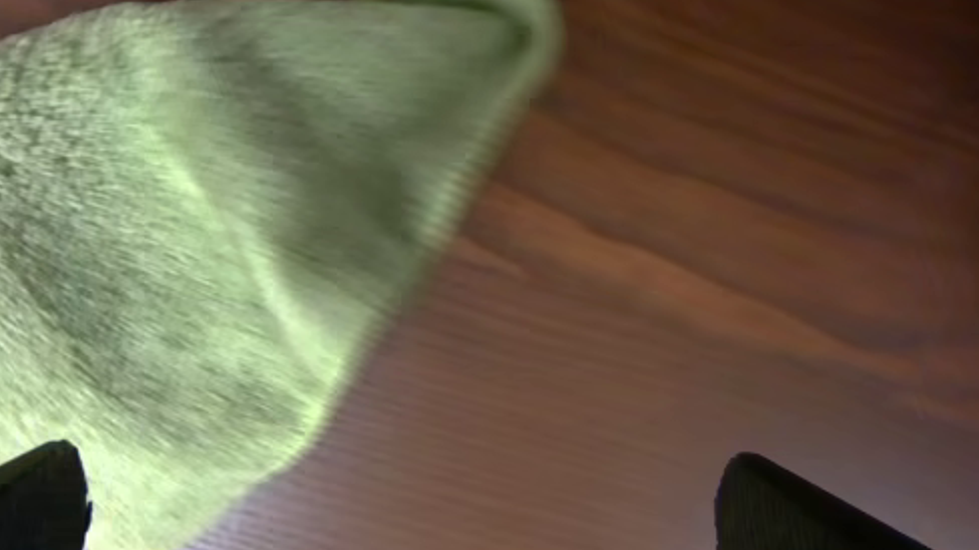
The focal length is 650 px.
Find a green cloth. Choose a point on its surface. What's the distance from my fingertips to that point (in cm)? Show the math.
Where the fingertips would meet: at (394, 503), depth ~ 9.5 cm
Green cloth: at (109, 219), depth ~ 19.7 cm
Forward = object depth - fingertip depth = 19.7 - 9.5 = 10.2 cm
Right of the fingertips ~ -8.6 cm
Down from the fingertips ~ -4.8 cm
Distance = sqrt(forward**2 + right**2 + down**2) = sqrt(10.2**2 + (-8.6)**2 + (-4.8)**2) = 14.2 cm
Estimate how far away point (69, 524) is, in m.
0.091
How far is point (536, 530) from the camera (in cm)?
22.9
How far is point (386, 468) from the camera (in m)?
0.221
